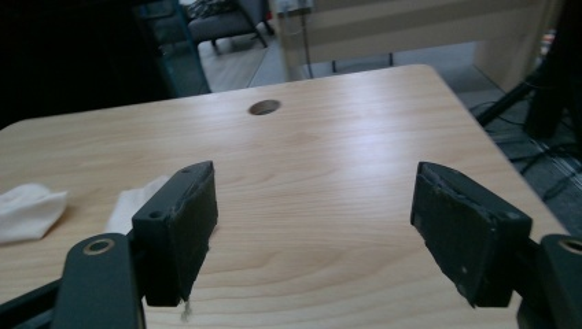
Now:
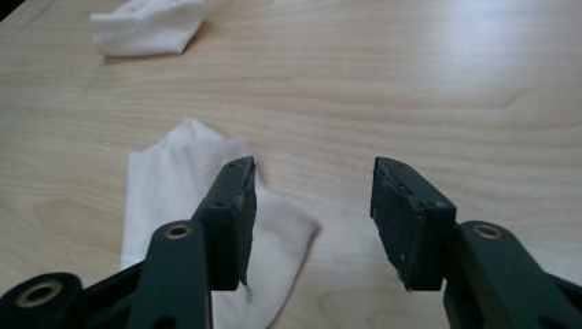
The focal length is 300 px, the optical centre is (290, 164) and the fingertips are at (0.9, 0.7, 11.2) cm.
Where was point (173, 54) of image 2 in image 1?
[32, 240]
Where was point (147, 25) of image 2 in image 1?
[10, 218]
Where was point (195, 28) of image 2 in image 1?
[57, 216]
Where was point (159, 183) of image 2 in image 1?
out of view
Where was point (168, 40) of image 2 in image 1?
[28, 229]
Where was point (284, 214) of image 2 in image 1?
out of view
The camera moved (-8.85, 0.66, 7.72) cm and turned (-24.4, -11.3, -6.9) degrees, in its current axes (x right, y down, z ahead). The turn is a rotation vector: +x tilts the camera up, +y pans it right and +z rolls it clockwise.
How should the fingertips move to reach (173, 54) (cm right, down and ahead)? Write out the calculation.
Match in image 1: (32, 240)
Lens distortion: small
Without the rotation = (32, 240) rotated by (24.4, 11.3, 6.9) degrees = (121, 84)
Shift in x = 121 - 173 = -52 px
Pixels from centre = 121 - 290 = -169 px
Depth = (focal length × move right - pixels from centre × move ahead) / shift = (300 × (-8.85) - (-169) × 7.72) / (-52) = (-2655 - (-1304.68)) / (-52) = -1350.32 / (-52) = 26.0 cm
Right of the camera = (x - centre x) × depth / focal length = (173 - 290) × 26.0 / 300 = -10.1 cm
Down from the camera = (y - centre y) × depth / focal length = (54 - 164) × 26.0 / 300 = -9.5 cm
From the fingertips = (right, down, depth) - fingertips = (-10.1, -9.5, 26.0) - (0.9, 0.7, 11.2) = (-11.0, -10.2, 14.8) cm
Is that point where the fingertips would close? no
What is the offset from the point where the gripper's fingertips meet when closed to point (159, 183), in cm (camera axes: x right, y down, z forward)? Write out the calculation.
Match in image 1: out of view, so can't triangulate
Estimated depth ≈ 18.4 cm
Right of the camera = (x - centre x) × depth / focal length = (159 - 290) × 18.4 / 300 = -8.0 cm
Down from the camera = (y - centre y) × depth / focal length = (183 - 164) × 18.4 / 300 = 1.2 cm
From the fingertips = (right, down, depth) - fingertips = (-8.0, 1.2, 18.4) - (0.9, 0.7, 11.2) = (-8.9, 0.5, 7.2) cm
Is that point where the fingertips would close? no
